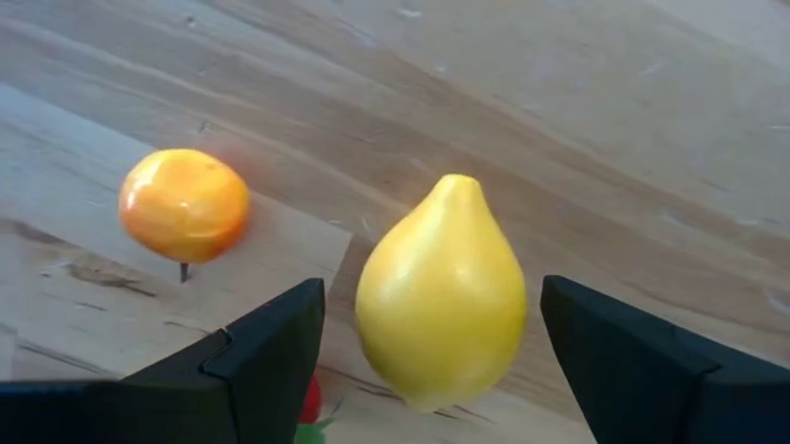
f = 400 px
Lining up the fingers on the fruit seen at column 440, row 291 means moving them 0.3 centimeters left and 1.0 centimeters up.
